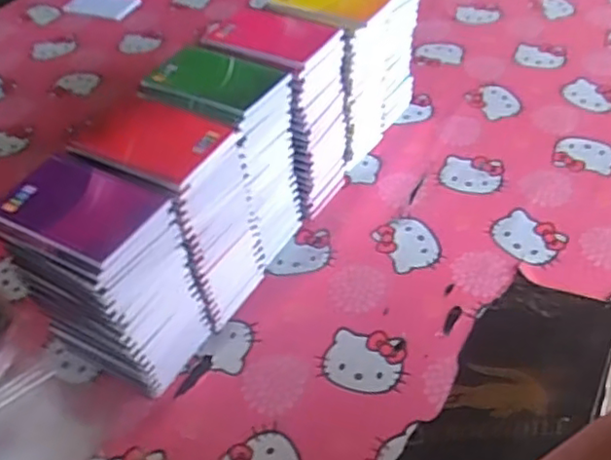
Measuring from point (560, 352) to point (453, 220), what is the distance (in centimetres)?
20.8

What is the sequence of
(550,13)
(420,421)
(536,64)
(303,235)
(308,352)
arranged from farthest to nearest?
(550,13)
(536,64)
(303,235)
(308,352)
(420,421)

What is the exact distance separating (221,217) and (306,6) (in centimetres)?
28.6

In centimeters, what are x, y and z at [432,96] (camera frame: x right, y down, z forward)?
(19.5, -20.4, 98.2)

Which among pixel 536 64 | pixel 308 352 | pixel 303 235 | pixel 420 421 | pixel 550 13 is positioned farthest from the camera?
pixel 550 13

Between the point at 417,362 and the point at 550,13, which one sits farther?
the point at 550,13

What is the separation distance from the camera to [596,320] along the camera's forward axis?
676mm

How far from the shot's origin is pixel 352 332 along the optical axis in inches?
26.78

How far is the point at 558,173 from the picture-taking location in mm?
850

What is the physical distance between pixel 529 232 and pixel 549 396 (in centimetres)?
22.5

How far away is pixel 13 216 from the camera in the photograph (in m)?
0.519

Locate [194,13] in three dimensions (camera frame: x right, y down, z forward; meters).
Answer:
(-0.216, -0.419, 1.240)

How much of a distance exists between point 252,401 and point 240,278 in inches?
5.24

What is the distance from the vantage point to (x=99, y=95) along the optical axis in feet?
3.494

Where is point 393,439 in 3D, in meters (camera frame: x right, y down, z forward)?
(0.082, 0.194, 0.594)

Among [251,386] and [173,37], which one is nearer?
[251,386]

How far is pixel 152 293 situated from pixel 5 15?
967 millimetres

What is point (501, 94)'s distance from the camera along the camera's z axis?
984 mm

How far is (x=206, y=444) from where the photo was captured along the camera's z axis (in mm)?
598

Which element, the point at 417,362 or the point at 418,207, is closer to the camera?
the point at 417,362

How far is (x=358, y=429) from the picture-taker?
601 mm

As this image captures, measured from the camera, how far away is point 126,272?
509mm

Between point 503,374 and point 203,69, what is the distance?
1.415 ft
